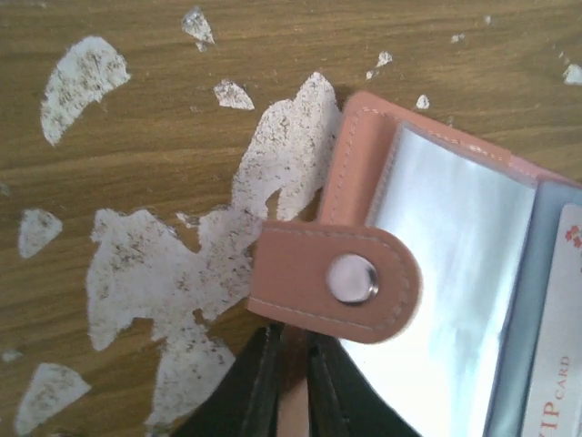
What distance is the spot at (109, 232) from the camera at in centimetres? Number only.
8.6
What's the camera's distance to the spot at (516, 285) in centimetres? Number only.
11.4
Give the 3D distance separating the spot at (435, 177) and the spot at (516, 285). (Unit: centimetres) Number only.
4.8
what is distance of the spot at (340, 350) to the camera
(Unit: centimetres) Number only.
7.7
